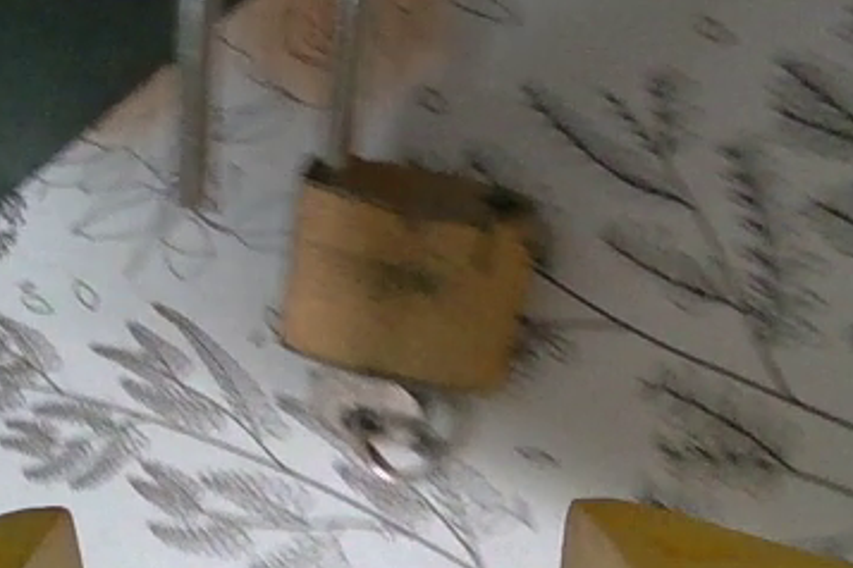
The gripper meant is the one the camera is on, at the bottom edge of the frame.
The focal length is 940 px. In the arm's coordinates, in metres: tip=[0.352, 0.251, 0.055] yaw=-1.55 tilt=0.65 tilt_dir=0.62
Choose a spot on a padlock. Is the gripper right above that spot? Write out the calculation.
Padlock: at (412, 256)
Spot straight below the gripper: (435, 471)
Offset right in the picture ≈ 0.004 m
Offset up in the picture ≈ 0.030 m
Picture right, in the arm's axes = (cos(yaw), sin(yaw)) = (cos(-1.55), sin(-1.55)) = (0.021, -1.000)
Picture up, in the arm's axes = (-sin(yaw), cos(yaw)) = (1.000, 0.021)
Move = offset right * picture right + offset up * picture up = 0.004 * (0.021, -1.000) + 0.030 * (1.000, 0.021) = (0.030, -0.003) m
Target = tip + move = (0.352, 0.251) + (0.030, -0.003) = (0.382, 0.248) m
Distance to move = sqrt(0.030^2 + (-0.003)^2) = 0.030 m
Lined up (within 0.02 m)? 0.030 >= 0.02, so no
